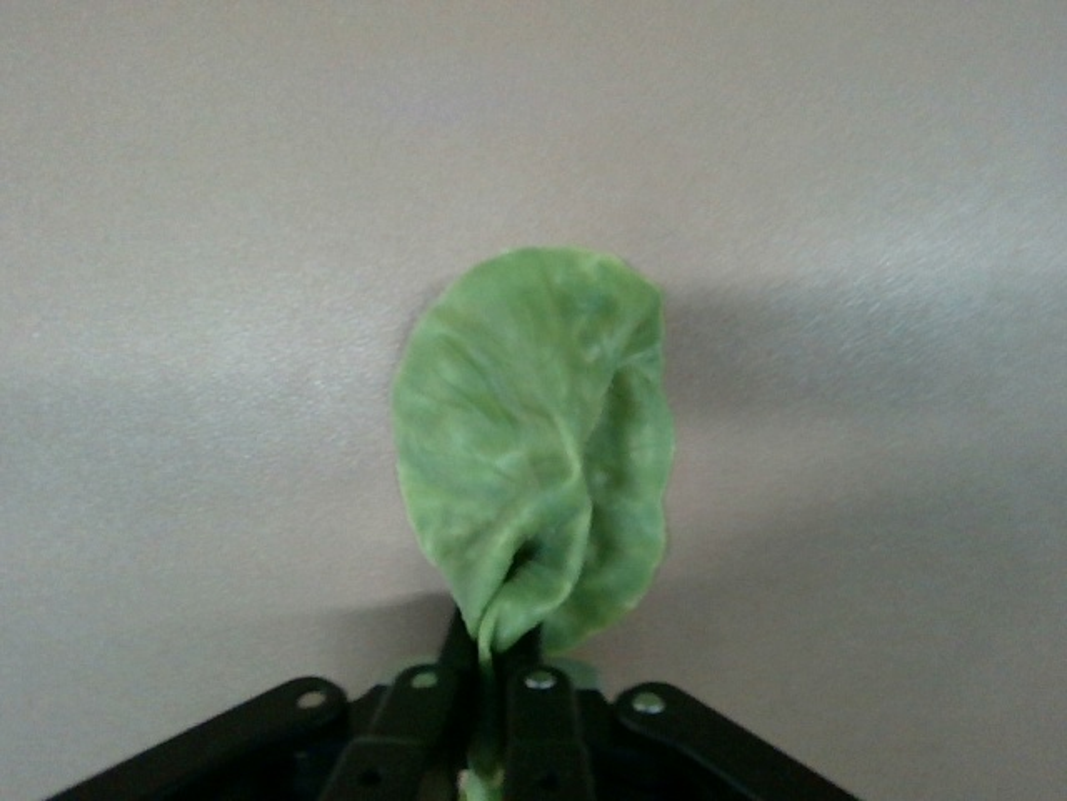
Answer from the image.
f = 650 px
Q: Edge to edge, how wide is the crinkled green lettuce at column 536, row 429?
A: Around 0.063m, I'd say.
